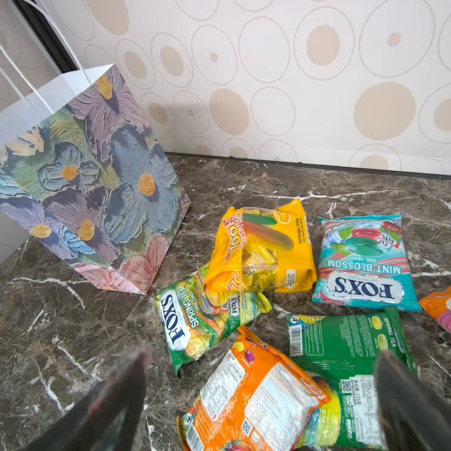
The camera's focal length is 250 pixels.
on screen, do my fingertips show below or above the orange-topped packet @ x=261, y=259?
below
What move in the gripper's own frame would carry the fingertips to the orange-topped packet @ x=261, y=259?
right by 0.6 centimeters, down by 10.8 centimeters and forward by 22.5 centimeters
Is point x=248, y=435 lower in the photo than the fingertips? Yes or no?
yes
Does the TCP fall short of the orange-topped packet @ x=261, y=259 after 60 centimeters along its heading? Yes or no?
no
